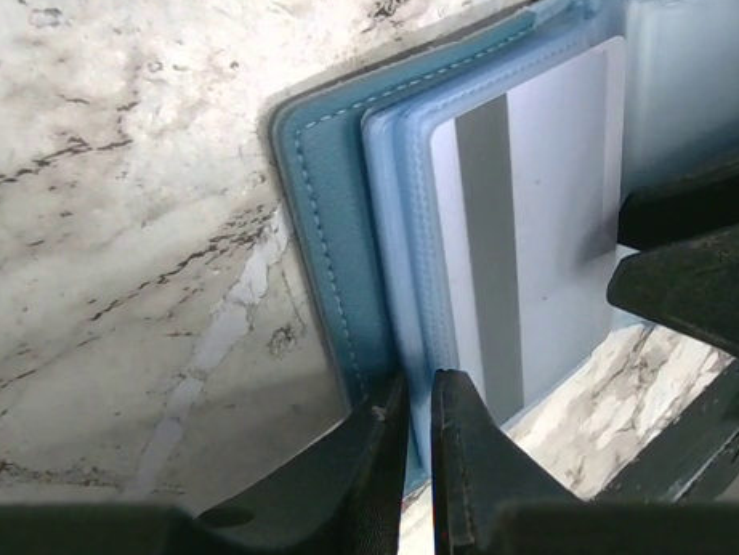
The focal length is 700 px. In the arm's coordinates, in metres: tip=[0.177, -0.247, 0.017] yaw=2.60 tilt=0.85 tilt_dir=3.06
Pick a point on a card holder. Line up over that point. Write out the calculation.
Card holder: at (597, 4)
Going straight down, the gripper lands at: (393, 366)
Offset right in the picture: about 0.053 m
Offset up in the picture: about 0.071 m
Picture right, in the arm's axes = (cos(yaw), sin(yaw)) = (cos(2.60), sin(2.60)) = (-0.857, 0.516)
Picture up, in the arm's axes = (-sin(yaw), cos(yaw)) = (-0.516, -0.857)
Move = offset right * picture right + offset up * picture up = 0.053 * (-0.857, 0.516) + 0.071 * (-0.516, -0.857) = (-0.082, -0.033) m
Target = tip + move = (0.177, -0.247) + (-0.082, -0.033) = (0.095, -0.280) m
Distance to move = sqrt((-0.082)^2 + (-0.033)^2) = 0.088 m
Lined up before the move (within 0.02 m)? 0.088 >= 0.02, so no
